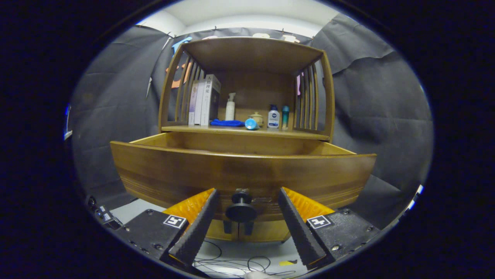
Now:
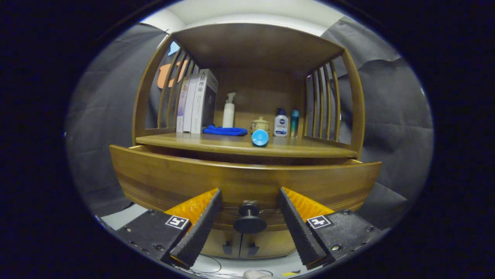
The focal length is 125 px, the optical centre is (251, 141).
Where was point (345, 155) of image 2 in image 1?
[317, 138]
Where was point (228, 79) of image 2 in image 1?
[229, 81]
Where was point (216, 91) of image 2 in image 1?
[219, 92]
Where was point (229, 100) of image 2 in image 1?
[230, 99]
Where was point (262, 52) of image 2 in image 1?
[256, 59]
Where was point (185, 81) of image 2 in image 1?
[194, 84]
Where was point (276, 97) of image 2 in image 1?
[269, 96]
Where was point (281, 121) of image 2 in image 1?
[273, 115]
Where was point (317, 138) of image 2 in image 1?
[303, 128]
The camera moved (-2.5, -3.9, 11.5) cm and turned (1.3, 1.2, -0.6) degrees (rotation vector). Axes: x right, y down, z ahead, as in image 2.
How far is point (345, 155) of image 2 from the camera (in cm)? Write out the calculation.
Same point in image 1: (317, 138)
Lens distortion: too large to triangulate
Estimated depth ≈ 21.9 cm
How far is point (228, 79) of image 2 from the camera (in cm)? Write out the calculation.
Same point in image 1: (229, 81)
Lens distortion: too large to triangulate
Estimated depth ≈ 50.7 cm
